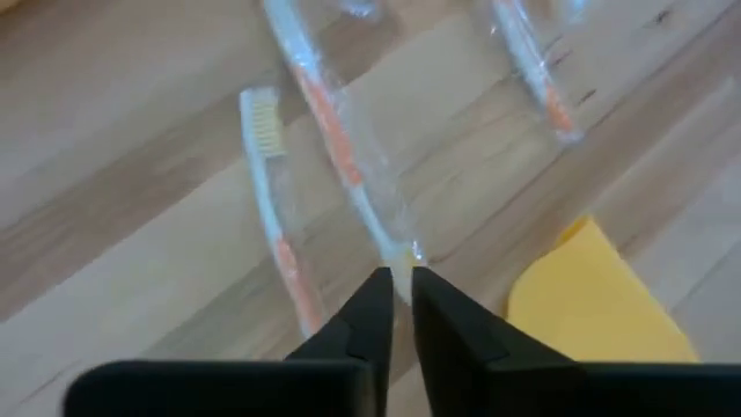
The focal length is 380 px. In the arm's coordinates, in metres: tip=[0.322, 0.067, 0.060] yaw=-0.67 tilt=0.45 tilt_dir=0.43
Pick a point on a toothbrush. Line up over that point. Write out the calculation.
Toothbrush: at (261, 126)
Going straight down, the gripper lands at: (362, 260)
Gap right in the picture ≈ -0.047 m
Gap up in the picture ≈ 0.061 m
Picture right, in the arm's axes = (cos(yaw), sin(yaw)) = (cos(-0.67), sin(-0.67)) = (0.784, -0.621)
Picture up, in the arm's axes = (-sin(yaw), cos(yaw)) = (0.621, 0.784)
Move = gap right × picture right + gap up × picture up = -0.047 × (0.784, -0.621) + 0.061 × (0.621, 0.784) = (0.001, 0.077) m
Goal = tip + move = (0.322, 0.067) + (0.001, 0.077) = (0.323, 0.144) m
Length of the move = √(0.001² + 0.077²) = 0.077 m
Lined up to begin with (within 0.02 m)? 0.077 ≥ 0.02, so no
